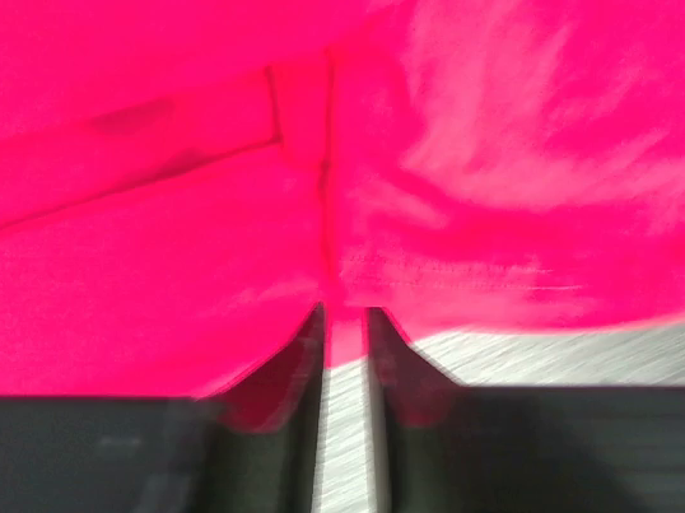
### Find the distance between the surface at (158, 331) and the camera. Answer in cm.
Approx. 18.3 cm

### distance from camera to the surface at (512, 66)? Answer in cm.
Approx. 15.9 cm

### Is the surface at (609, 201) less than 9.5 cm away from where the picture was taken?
No

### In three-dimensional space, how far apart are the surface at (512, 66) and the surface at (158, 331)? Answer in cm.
Approx. 15.2 cm

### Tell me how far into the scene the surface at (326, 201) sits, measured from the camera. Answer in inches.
Approx. 6.6 in

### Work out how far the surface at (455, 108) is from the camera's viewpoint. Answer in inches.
Approx. 6.2 in

